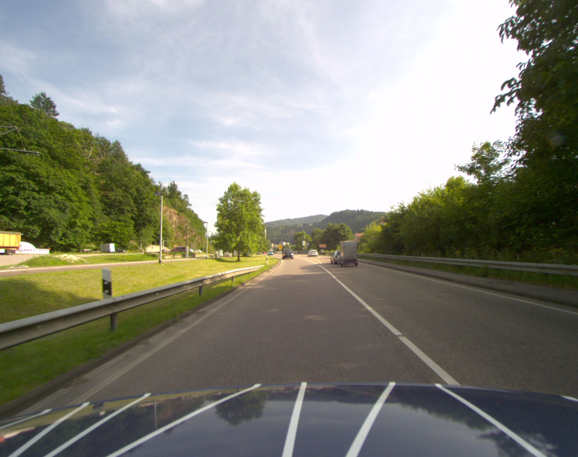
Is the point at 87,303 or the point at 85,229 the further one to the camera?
the point at 85,229

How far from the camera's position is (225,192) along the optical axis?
3990cm

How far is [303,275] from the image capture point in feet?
55.2

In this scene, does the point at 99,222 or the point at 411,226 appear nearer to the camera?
the point at 411,226

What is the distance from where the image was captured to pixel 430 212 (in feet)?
64.0

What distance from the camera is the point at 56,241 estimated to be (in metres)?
59.4

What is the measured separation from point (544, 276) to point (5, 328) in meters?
14.3

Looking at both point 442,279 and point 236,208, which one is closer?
point 442,279

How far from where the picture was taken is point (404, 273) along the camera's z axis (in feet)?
50.8

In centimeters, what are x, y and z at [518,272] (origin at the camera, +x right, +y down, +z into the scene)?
(852, 160, 900)

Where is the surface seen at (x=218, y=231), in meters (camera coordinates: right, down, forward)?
(-10.28, 0.58, 39.35)

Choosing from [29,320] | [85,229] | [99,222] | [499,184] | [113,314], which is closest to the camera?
[113,314]

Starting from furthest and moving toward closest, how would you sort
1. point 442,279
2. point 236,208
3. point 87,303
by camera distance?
point 236,208 → point 442,279 → point 87,303

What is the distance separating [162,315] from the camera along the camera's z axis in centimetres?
670

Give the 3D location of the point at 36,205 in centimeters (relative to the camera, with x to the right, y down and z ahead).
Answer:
(-4980, -415, 5569)

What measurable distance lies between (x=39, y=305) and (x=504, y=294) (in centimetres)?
1286

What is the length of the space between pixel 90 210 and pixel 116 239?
8718 millimetres

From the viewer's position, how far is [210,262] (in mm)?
29029

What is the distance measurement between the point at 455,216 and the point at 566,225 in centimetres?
580

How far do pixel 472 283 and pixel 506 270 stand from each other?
1.32 meters

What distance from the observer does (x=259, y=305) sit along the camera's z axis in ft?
26.7

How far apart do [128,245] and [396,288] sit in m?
83.5

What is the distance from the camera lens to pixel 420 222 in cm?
1857
